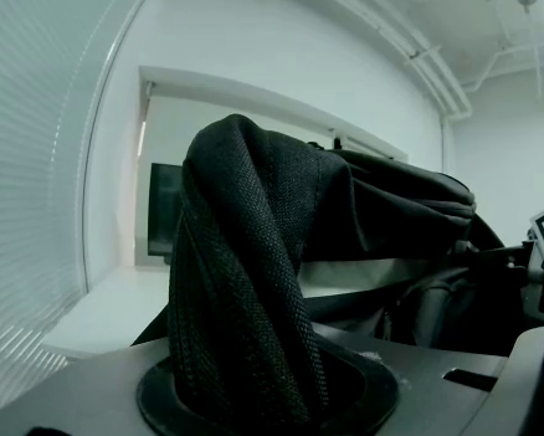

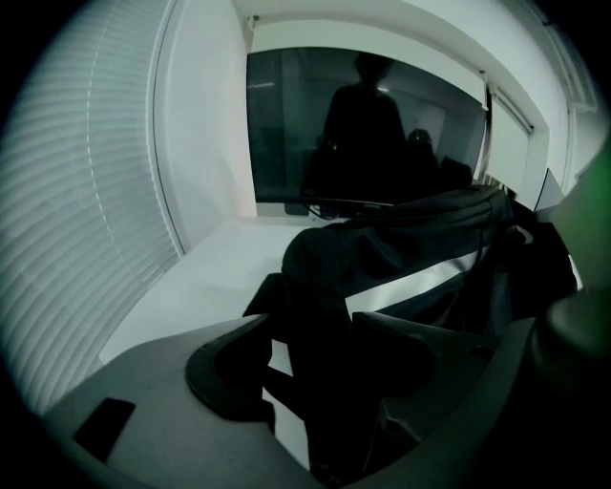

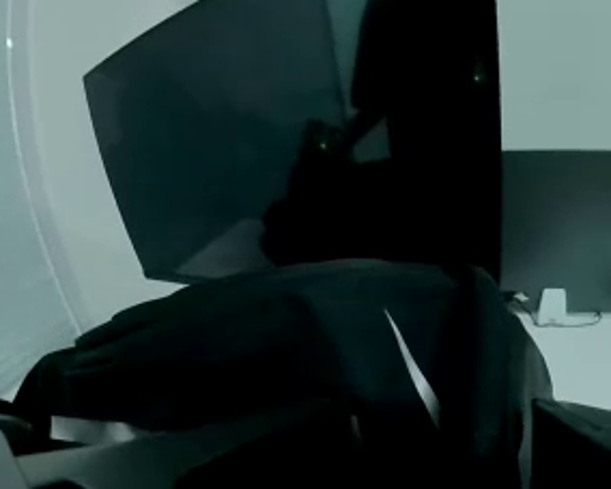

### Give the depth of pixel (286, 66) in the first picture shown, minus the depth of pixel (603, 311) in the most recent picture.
71.1 centimetres.

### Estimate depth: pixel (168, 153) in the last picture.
45.5 centimetres.

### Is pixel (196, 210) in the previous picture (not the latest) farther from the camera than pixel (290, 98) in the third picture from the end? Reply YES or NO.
NO.

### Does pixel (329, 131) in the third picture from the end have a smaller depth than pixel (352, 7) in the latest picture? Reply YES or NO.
NO.

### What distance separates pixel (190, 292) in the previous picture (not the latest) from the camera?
24.1 centimetres.

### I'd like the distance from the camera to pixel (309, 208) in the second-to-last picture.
40.3 centimetres.

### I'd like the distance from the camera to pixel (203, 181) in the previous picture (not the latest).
40.3 centimetres.

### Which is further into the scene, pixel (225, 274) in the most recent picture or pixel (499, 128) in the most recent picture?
Pixel (225, 274) in the most recent picture.

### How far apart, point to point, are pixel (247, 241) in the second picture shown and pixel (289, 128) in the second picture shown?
32.1 centimetres.

